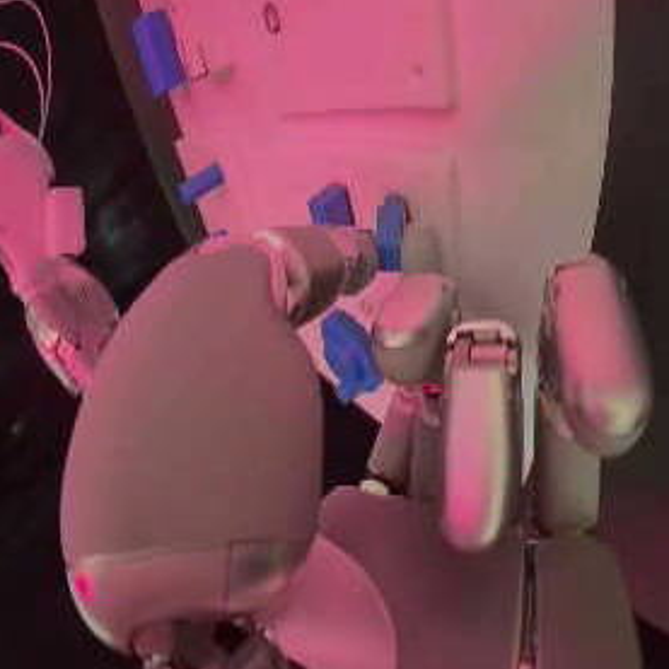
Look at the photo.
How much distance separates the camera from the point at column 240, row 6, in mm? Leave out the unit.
137
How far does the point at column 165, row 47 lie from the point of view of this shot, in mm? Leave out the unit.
213
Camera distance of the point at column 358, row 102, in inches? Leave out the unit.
4.6
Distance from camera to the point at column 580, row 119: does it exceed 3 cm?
yep
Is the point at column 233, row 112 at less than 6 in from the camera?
nope
